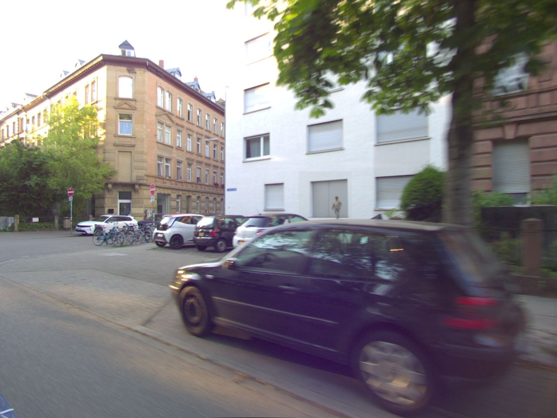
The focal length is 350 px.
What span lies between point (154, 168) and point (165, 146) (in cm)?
298

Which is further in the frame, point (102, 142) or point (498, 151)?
point (102, 142)

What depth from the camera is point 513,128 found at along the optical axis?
1243cm

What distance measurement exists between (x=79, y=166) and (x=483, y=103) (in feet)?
90.9

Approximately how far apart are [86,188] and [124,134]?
23.8 feet

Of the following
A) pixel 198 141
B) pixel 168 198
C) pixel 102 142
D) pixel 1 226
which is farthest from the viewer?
pixel 198 141

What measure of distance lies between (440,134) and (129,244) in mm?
14534

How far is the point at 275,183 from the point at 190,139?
24.1 metres

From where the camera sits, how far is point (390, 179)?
15118 millimetres

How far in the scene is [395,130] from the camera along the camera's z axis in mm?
15006

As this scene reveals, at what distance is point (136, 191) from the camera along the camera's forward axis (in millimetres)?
30799

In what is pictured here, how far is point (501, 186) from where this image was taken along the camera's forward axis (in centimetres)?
1293

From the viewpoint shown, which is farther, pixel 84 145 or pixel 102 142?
pixel 102 142

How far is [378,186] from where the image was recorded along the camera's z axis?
50.6 feet

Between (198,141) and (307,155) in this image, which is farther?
(198,141)

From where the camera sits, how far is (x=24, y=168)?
79.2 ft

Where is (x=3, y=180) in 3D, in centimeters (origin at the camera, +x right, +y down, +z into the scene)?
(-1979, -198, 2365)

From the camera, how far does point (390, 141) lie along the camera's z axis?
49.7 feet

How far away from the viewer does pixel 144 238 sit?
1834 cm

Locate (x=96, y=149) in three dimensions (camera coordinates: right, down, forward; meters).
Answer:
(-17.11, -5.46, 31.42)

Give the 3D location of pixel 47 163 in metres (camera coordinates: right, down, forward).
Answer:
(-17.47, -3.32, 25.06)

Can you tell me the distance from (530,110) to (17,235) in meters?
29.0

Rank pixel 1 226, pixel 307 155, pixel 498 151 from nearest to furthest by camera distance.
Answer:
pixel 498 151, pixel 307 155, pixel 1 226
